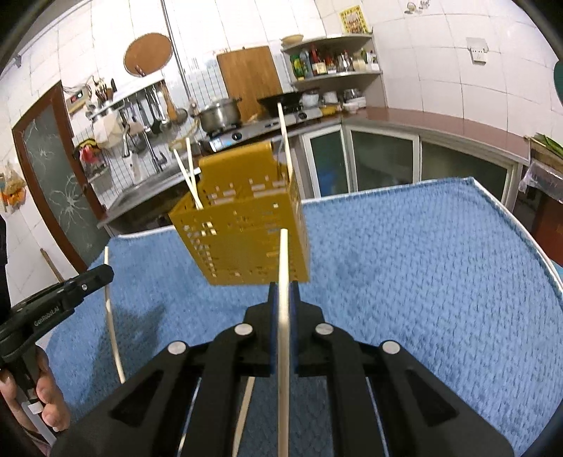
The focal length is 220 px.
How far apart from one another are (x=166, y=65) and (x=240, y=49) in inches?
22.29

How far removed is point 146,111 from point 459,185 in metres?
1.652

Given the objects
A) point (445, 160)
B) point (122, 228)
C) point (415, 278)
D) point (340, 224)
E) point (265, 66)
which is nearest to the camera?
point (415, 278)

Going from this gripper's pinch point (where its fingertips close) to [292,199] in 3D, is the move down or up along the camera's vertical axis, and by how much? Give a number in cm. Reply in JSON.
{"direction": "up", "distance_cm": 6.9}

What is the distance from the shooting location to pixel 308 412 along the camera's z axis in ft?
0.471

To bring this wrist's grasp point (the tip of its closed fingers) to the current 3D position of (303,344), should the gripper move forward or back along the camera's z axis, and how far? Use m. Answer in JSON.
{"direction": "back", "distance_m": 0.055}

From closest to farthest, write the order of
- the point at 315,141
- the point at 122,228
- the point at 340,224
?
1. the point at 340,224
2. the point at 122,228
3. the point at 315,141

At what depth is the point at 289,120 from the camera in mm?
1138

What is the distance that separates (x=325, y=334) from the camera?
0.076m

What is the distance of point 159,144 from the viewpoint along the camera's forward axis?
4.056 feet

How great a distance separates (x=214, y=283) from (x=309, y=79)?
5.442ft

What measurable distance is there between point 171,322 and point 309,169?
116.0 cm

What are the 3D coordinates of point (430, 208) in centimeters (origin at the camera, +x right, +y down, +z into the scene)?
(27.1, -4.1, 32.6)

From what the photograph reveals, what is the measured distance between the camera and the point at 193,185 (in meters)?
0.284

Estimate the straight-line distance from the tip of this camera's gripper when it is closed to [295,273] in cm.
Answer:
14.3

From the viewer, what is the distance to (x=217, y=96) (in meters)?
1.304

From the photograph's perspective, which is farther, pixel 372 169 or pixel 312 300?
pixel 372 169

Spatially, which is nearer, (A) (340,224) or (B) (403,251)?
(B) (403,251)

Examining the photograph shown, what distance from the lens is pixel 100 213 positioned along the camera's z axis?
48.14 inches

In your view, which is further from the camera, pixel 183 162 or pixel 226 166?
pixel 183 162

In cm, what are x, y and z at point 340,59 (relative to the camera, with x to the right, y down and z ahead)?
(43.4, -127.1, 119.2)

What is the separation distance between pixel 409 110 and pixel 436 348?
164.0 cm

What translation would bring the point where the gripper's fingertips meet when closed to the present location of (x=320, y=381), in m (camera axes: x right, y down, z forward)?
(0.035, 0.106, 0.038)

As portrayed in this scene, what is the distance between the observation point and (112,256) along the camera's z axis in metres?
0.467

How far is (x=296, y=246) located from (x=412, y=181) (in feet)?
3.373

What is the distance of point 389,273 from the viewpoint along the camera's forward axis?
0.250 m

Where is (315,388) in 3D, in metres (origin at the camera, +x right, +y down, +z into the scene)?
(0.032, 0.149, 0.162)
